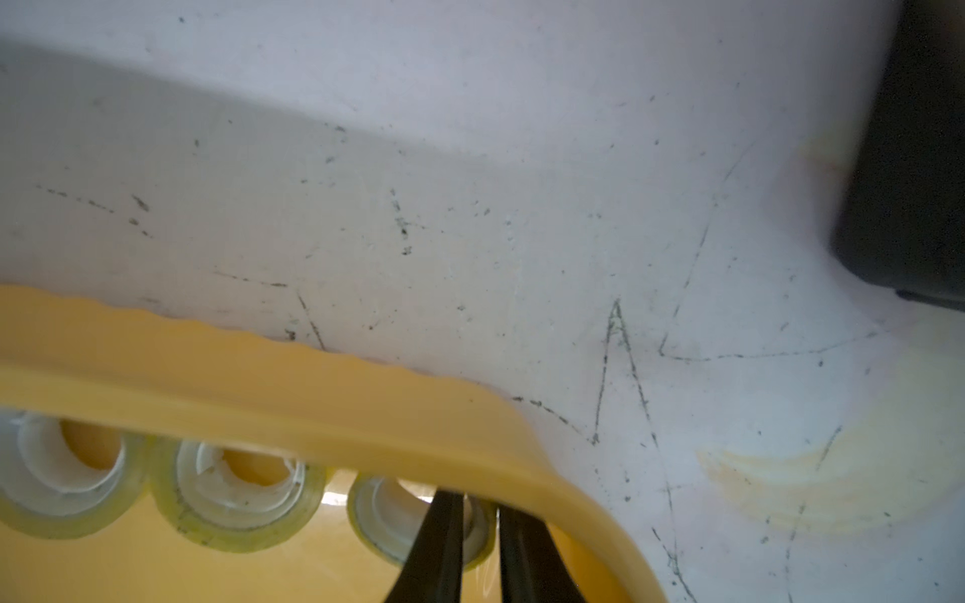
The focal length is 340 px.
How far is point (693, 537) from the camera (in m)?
0.133
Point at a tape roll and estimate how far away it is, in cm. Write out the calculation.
Pixel: (229, 513)
Opposite edges: (151, 484), (312, 516)
Apparent size = sqrt((312 - 151)**2 + (516 - 484)**2) = 164 px
Physical size ~ 4.6 cm
Distance from the camera = focal length * physical size / apparent size = 340 * 4.6 / 164 = 9.5 cm
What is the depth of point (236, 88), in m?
0.104
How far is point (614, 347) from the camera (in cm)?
12.1
